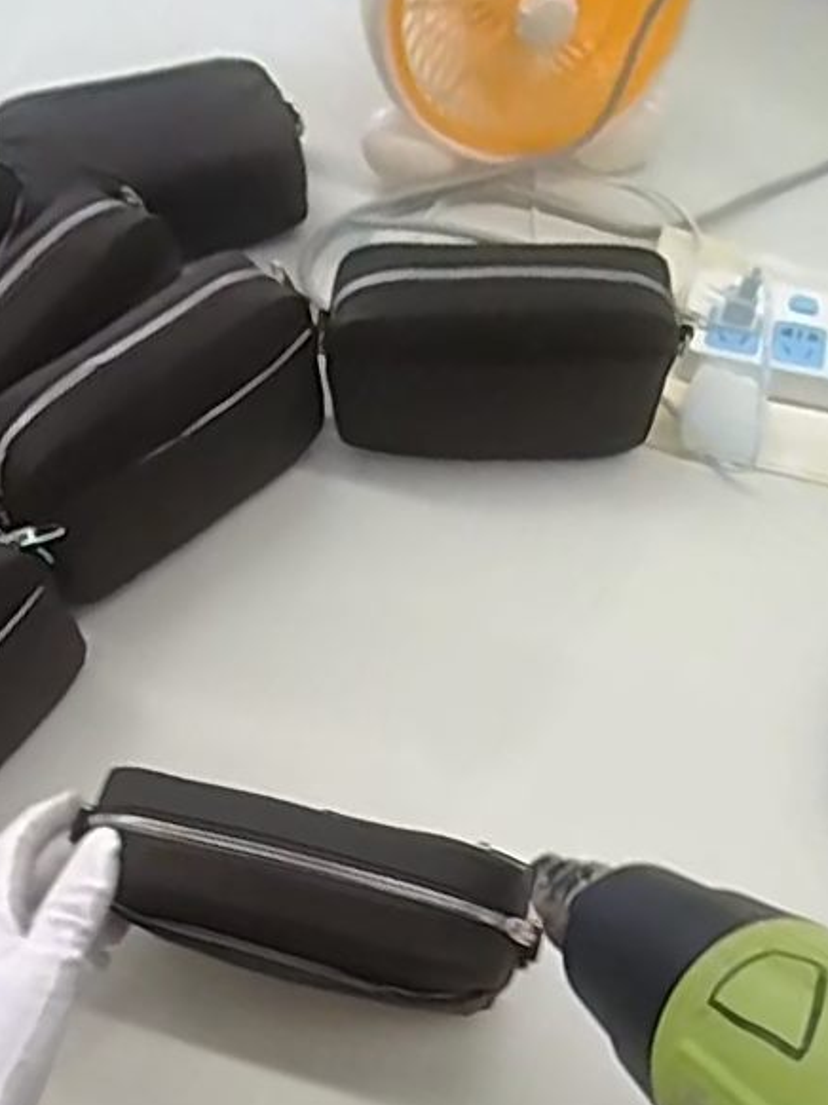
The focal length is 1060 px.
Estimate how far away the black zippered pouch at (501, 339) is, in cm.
61.5
